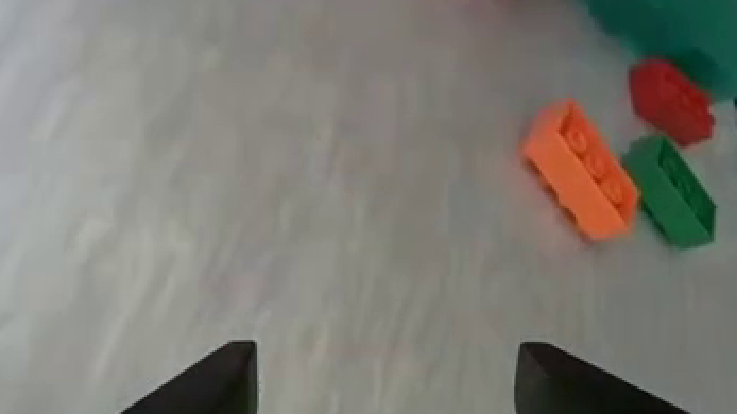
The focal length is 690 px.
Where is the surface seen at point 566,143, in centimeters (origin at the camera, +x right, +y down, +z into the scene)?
(9.2, -2.9, 33.6)

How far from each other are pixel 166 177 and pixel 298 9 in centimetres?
9.9

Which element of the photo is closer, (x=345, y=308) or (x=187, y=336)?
(x=187, y=336)

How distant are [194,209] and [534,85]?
0.749 ft

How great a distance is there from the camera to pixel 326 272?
0.779 ft

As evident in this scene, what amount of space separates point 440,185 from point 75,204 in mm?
158

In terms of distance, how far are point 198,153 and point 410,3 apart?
15.0 centimetres

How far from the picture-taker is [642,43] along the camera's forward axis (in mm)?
471

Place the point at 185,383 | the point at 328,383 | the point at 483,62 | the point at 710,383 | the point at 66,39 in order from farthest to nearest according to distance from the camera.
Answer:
the point at 710,383 → the point at 483,62 → the point at 328,383 → the point at 66,39 → the point at 185,383

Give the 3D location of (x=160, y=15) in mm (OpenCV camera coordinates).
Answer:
(-68, -62, 224)

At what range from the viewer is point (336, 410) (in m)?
0.22

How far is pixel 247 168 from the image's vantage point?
0.23 m

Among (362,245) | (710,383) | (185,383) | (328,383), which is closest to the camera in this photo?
(185,383)

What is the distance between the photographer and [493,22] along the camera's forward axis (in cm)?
36.9

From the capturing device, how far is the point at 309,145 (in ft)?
0.82

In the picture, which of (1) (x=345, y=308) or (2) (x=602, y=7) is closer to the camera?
(1) (x=345, y=308)

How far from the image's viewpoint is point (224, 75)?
0.23 meters

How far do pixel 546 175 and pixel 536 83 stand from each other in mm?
61

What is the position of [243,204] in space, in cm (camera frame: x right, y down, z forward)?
(-4.1, 0.0, 22.2)

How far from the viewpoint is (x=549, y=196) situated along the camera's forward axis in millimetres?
353

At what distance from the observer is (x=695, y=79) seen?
0.49 meters

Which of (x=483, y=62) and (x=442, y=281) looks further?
(x=483, y=62)
